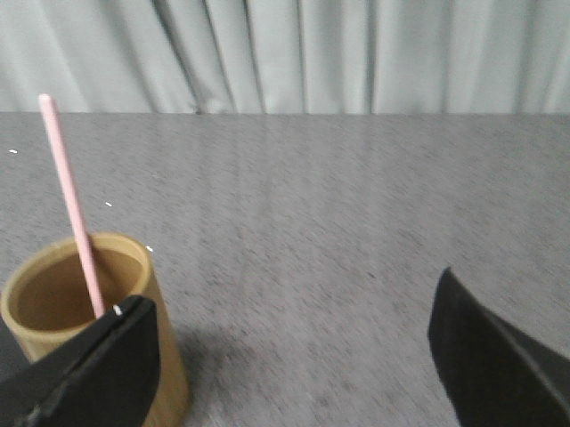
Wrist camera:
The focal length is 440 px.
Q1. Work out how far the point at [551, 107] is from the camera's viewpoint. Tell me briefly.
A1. The distance from the camera to the point at [551, 107] is 659 mm.

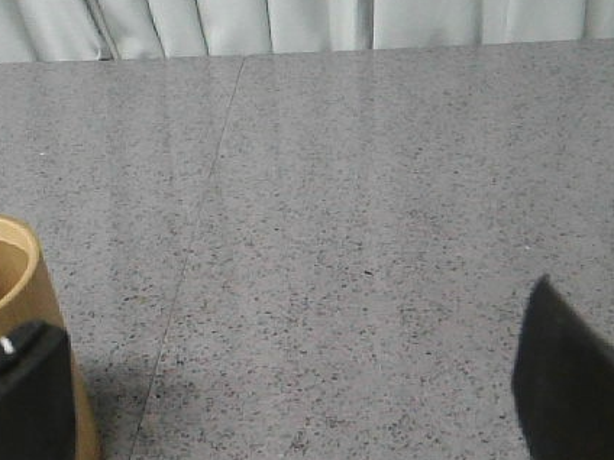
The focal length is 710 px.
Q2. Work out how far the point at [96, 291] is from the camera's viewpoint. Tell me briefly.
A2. The distance from the camera to the point at [96, 291] is 466 mm.

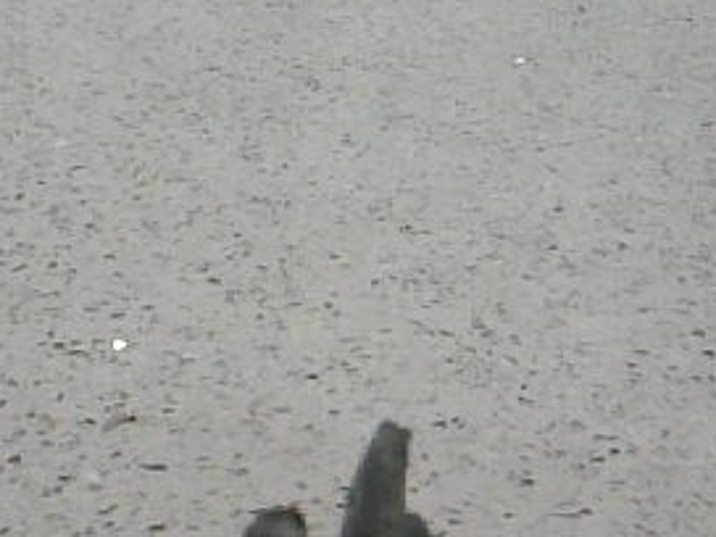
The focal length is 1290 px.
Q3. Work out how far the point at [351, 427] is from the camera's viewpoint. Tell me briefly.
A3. The distance from the camera to the point at [351, 427] is 227 mm.

